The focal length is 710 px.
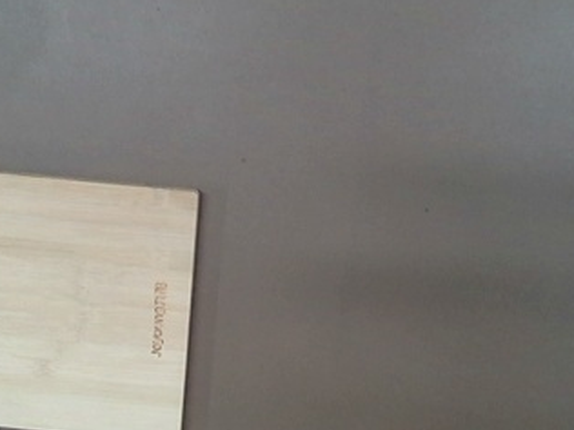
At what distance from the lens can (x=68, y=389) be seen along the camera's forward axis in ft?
2.097

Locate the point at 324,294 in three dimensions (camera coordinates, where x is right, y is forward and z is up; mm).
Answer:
(33, 642, -72)

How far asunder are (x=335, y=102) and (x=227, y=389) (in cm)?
28.1

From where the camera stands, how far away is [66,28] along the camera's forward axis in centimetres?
59.0

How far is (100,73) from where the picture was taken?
0.598 meters

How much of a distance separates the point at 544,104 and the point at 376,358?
0.270 metres

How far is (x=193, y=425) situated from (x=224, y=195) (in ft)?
0.729

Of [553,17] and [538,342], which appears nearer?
[553,17]

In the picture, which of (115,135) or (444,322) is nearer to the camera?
(115,135)

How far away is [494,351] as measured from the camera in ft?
2.157

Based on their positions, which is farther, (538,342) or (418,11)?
(538,342)

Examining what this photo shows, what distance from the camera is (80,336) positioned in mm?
630

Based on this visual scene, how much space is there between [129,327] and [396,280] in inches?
9.62

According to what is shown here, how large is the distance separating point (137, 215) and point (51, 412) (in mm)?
206

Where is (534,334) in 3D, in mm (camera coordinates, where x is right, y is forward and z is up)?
(226, 656, -110)

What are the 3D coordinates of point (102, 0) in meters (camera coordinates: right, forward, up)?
(-0.157, 0.587, 0.181)

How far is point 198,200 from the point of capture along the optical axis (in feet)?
1.999

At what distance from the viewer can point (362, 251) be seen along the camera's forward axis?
636mm

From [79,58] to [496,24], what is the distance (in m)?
0.357

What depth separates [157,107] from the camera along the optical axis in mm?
605

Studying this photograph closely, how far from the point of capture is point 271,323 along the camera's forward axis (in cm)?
64.6
